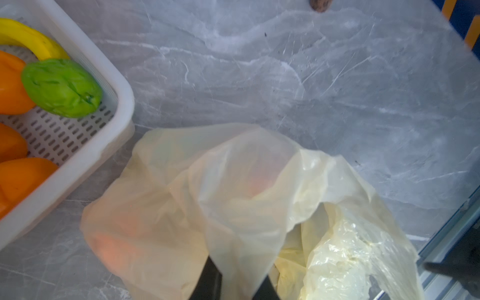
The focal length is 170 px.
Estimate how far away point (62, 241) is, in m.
0.230
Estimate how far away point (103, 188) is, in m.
0.246
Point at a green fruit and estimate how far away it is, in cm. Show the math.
Location: (62, 89)
Opposite edges: (53, 113), (69, 60)
Span in the image = sqrt((69 - 53)^2 + (113 - 60)^2) = 55 px
Physical span: about 6.4 cm
Distance = focal length * physical span / span in the image = 170 * 6.4 / 55 = 19.8 cm
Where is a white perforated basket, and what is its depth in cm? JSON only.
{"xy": [64, 140], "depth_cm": 24.6}
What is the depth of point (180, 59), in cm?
28.9
